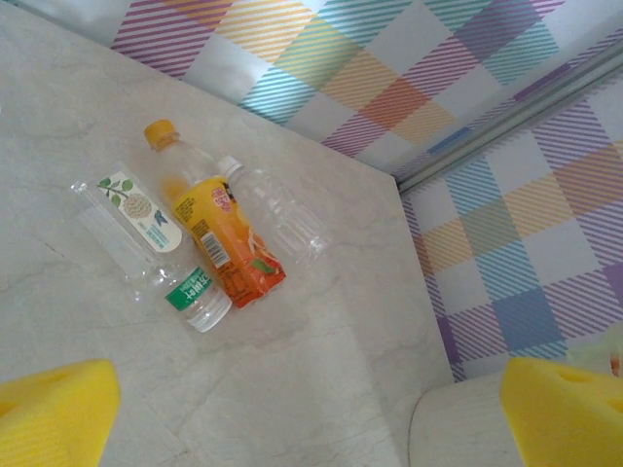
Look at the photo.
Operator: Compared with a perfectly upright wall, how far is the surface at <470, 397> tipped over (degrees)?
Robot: 1
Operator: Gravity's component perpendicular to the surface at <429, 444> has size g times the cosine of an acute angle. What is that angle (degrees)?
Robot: 87
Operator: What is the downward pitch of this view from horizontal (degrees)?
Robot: 38
